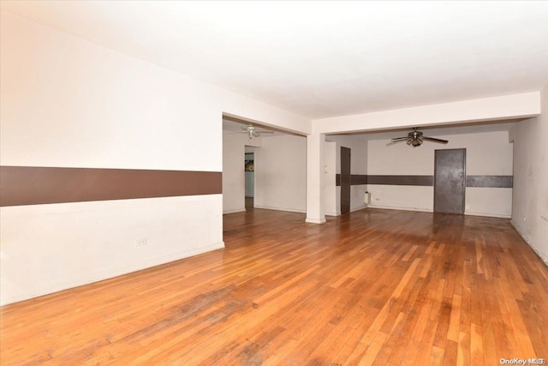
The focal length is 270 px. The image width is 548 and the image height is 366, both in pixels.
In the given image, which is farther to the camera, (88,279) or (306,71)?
(306,71)

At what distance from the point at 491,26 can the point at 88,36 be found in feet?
13.0

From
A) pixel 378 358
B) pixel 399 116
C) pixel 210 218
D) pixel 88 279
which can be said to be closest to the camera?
pixel 378 358

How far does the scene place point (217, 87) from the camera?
14.4ft

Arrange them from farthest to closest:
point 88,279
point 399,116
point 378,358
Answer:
point 399,116 > point 88,279 > point 378,358

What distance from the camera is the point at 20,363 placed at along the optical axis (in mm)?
1750

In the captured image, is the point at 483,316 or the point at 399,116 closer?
the point at 483,316

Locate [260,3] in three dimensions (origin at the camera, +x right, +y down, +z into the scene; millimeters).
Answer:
(-109, -1475, 2254)

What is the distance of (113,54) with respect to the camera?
3.19 metres

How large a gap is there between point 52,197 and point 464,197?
10.1 m

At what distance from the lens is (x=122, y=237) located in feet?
10.8

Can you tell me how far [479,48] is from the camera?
299 cm

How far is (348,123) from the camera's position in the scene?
636cm

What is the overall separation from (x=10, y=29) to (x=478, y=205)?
10664 mm

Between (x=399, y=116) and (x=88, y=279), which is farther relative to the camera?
(x=399, y=116)

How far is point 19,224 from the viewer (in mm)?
2572

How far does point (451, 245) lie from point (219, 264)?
13.2ft

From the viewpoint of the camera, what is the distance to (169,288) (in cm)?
292

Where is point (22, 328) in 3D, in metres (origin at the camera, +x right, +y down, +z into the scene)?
(-1.95, 1.13, 2.13)

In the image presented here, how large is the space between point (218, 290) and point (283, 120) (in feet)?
13.0

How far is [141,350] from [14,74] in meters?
2.69

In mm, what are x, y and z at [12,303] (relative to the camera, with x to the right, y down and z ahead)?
(-2394, 1097, 2516)

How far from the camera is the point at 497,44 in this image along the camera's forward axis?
9.48ft
